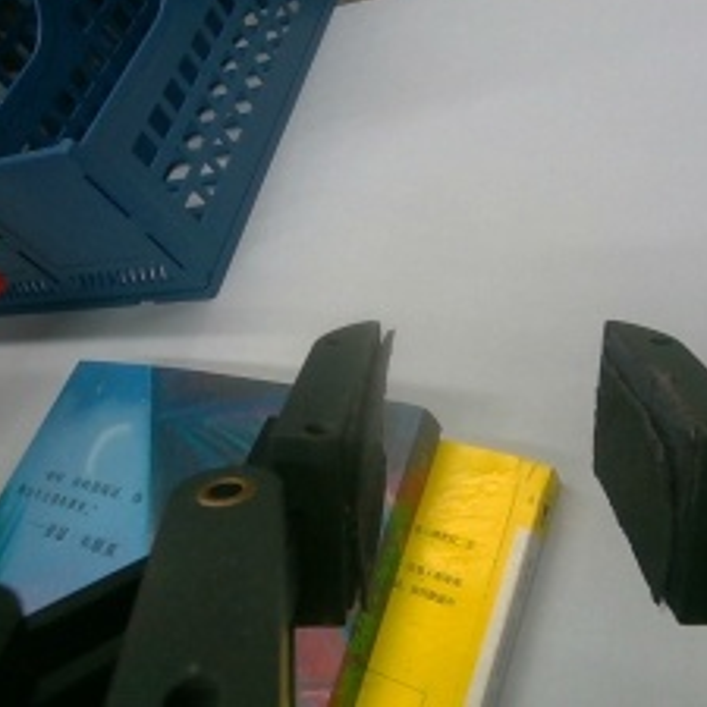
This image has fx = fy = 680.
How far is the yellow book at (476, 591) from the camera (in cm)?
19.6
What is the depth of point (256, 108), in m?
0.358
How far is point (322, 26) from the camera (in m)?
0.416
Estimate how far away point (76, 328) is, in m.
0.351
